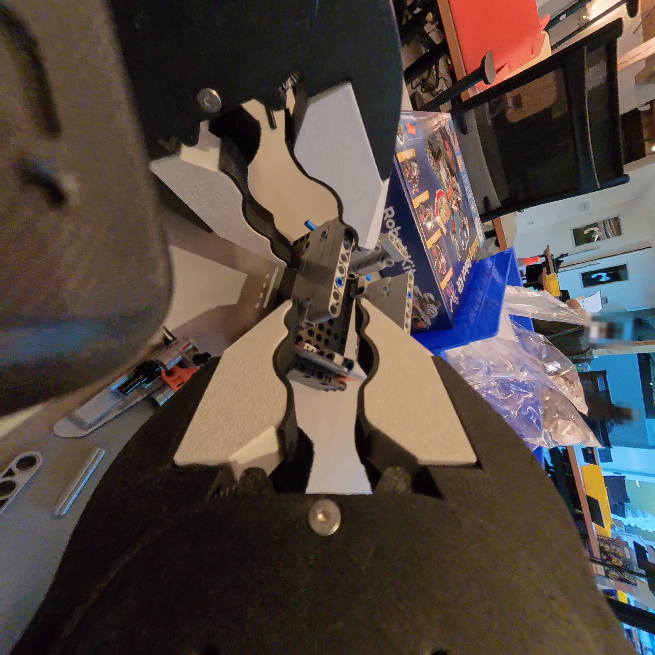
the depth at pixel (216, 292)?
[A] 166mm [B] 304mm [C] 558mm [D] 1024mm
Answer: [A] 166mm
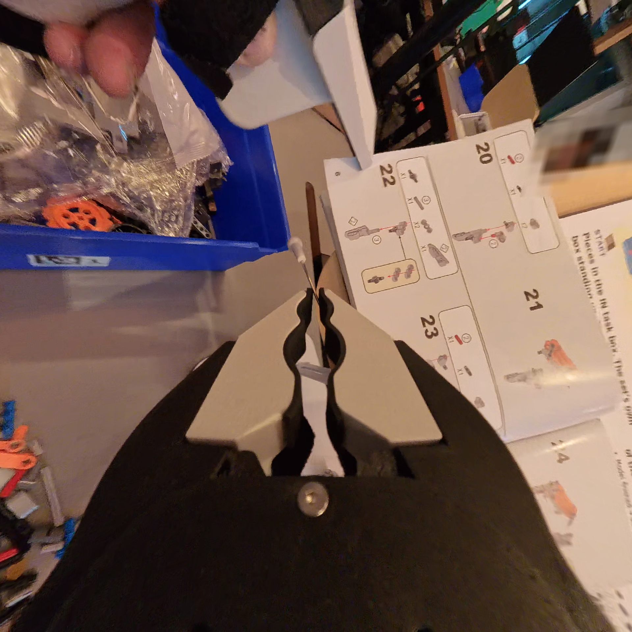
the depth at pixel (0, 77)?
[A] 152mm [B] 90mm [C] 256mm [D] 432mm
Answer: [A] 152mm
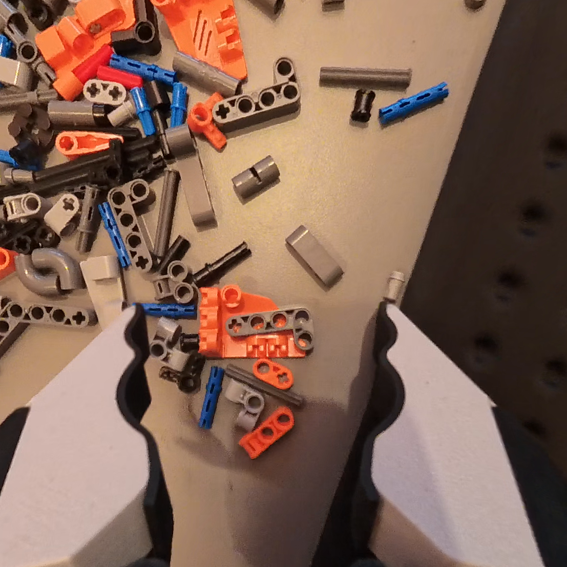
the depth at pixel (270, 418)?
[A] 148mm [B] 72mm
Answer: [A] 148mm
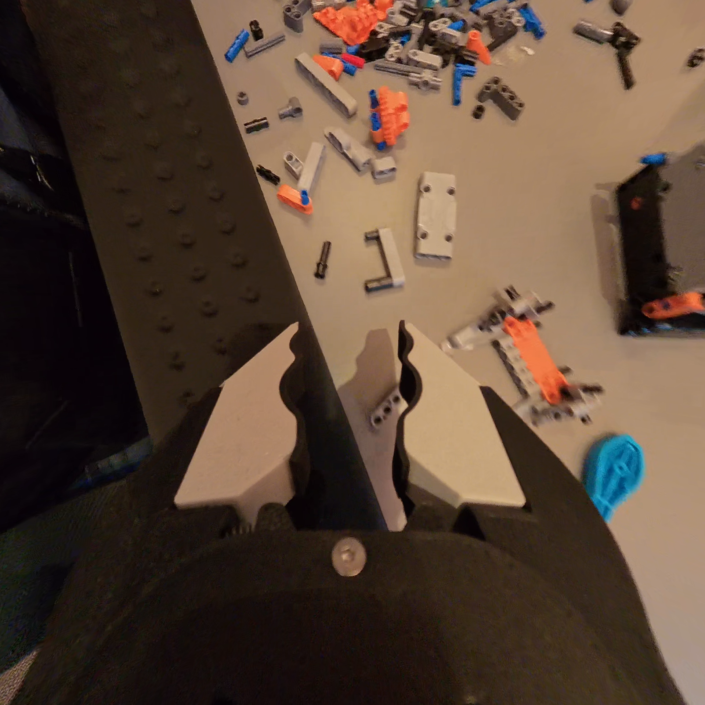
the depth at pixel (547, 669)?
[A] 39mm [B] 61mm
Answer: [A] 39mm
